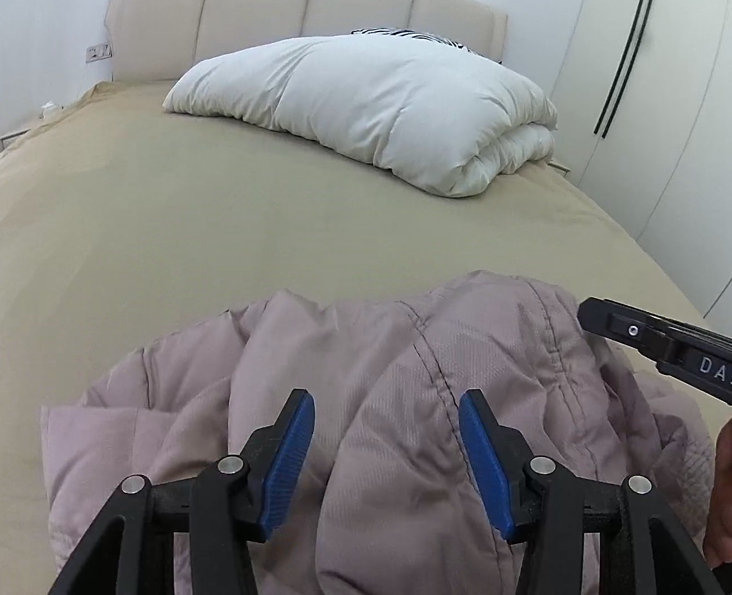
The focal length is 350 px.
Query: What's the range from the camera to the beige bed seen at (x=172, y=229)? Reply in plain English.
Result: From the viewpoint of this photo, the beige bed seen at (x=172, y=229) is 36.3 cm away.
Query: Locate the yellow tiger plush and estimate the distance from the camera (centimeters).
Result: I don't see the yellow tiger plush anywhere in the frame.
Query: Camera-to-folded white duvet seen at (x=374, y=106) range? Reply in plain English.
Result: The folded white duvet seen at (x=374, y=106) sits 51.5 cm from the camera.
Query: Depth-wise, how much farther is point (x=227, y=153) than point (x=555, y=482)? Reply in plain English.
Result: The depth of point (x=227, y=153) minus the depth of point (x=555, y=482) comes out to 49.8 cm.
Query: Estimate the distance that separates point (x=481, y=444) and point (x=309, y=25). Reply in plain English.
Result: Point (x=481, y=444) and point (x=309, y=25) are 162.1 cm apart.
